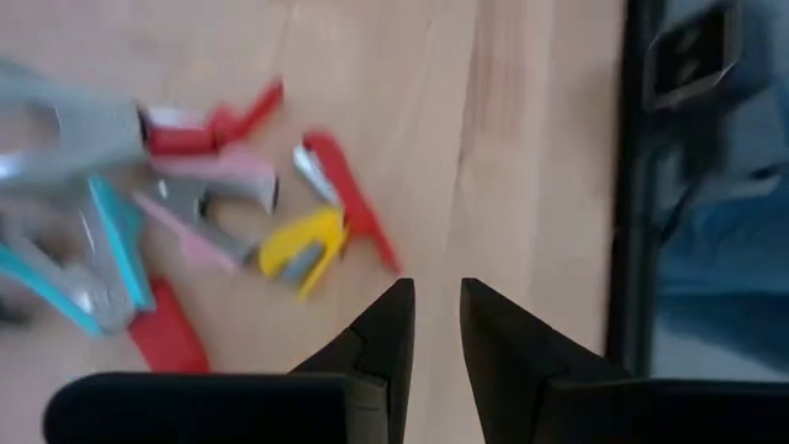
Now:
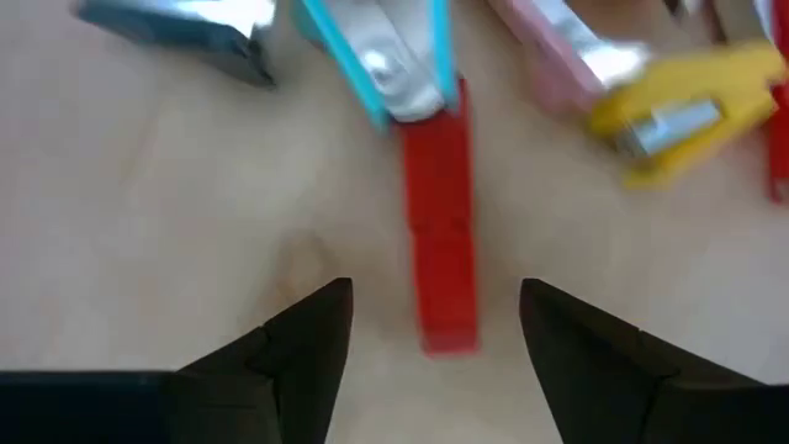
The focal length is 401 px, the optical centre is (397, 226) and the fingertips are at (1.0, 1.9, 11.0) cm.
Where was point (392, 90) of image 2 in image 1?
[105, 314]
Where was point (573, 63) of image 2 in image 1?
[223, 250]
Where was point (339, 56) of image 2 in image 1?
[58, 304]
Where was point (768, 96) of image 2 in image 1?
[341, 229]
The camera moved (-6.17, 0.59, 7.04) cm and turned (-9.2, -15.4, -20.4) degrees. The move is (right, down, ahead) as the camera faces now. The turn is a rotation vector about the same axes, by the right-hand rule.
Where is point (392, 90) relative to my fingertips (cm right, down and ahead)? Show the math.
Match in image 1: (105, 314)
Lens distortion: small
Without the rotation = (105, 314) rotated by (9.2, 15.4, 20.4) degrees = (245, 168)
Disparity in x = 245 − 392 = -147 px
Pixels from centre = 245 − 397 = -152 px
Depth = (focal length × move right − pixels from centre × move ahead) ÷ disparity = (401 × (-6.17) − (-152) × 7.04) ÷ (-147) = (-2474.17 − (-1070.08)) ÷ (-147) = -1404.09 ÷ (-147) = 9.6 cm
Right of the camera = (x − centre x) × depth ÷ focal length = (392 − 397) × 9.6 ÷ 401 = -0.1 cm
Down from the camera = (y − centre y) × depth ÷ focal length = (90 − 226) × 9.6 ÷ 401 = -3.3 cm
From the fingertips = (right, down, depth) − fingertips = (-0.1, -3.3, 9.6) − (1.0, 1.9, 11.0) = (-1.1, -5.2, -1.4) cm
Would closing now pinch that exact spot? no
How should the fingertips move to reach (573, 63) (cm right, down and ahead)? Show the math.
Match in image 1: (223, 250)
Lens distortion: small
Without the rotation = (223, 250) rotated by (9.2, 15.4, 20.4) degrees = (350, 147)
Disparity in x = 350 − 573 = -223 px
Pixels from centre = 350 − 397 = -47 px
Depth = (focal length × move right − pixels from centre × move ahead) ÷ disparity = (401 × (-6.17) − (-47) × 7.04) ÷ (-223) = (-2474.17 − (-330.88)) ÷ (-223) = -2143.29 ÷ (-223) = 9.6 cm
Right of the camera = (x − centre x) × depth ÷ focal length = (573 − 397) × 9.6 ÷ 401 = 4.2 cm
Down from the camera = (y − centre y) × depth ÷ focal length = (63 − 226) × 9.6 ÷ 401 = -3.9 cm
From the fingertips = (right, down, depth) − fingertips = (4.2, -3.9, 9.6) − (1.0, 1.9, 11.0) = (3.2, -5.8, -1.4) cm
Would closing now pinch that exact spot? no
